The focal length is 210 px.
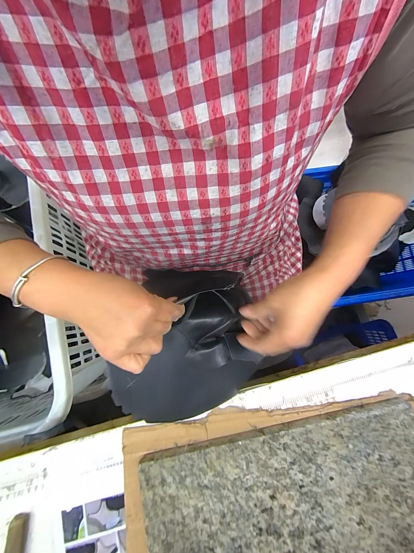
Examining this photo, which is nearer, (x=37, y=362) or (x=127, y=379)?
(x=127, y=379)

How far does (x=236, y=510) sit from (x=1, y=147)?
469mm

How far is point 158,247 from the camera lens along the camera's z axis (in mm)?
263

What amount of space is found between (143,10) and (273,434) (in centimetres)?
42.1

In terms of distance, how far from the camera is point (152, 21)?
0.344 ft

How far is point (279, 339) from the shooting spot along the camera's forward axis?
0.25 m

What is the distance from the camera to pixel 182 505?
28.2 cm

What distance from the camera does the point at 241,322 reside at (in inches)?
12.92

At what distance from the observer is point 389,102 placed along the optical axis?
0.20 meters

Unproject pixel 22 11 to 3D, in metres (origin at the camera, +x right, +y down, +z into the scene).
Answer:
(-0.097, -0.139, 0.112)

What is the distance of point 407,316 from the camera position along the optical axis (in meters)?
1.17

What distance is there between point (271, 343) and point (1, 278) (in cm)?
29.5

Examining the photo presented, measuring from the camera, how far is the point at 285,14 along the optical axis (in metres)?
0.11

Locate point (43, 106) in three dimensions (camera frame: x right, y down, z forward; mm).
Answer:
(-109, -113, 142)

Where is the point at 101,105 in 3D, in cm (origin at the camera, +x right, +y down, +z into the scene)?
(-7.1, -11.4, 14.3)

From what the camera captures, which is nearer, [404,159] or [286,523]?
[404,159]

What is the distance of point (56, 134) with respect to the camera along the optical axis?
0.15 m

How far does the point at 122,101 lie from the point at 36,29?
0.158 feet

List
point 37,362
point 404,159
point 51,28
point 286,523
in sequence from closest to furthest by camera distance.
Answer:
point 51,28, point 404,159, point 286,523, point 37,362

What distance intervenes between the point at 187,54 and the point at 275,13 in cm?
4.8

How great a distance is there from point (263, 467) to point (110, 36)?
441 millimetres

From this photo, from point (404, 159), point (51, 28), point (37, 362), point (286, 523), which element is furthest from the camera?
point (37, 362)
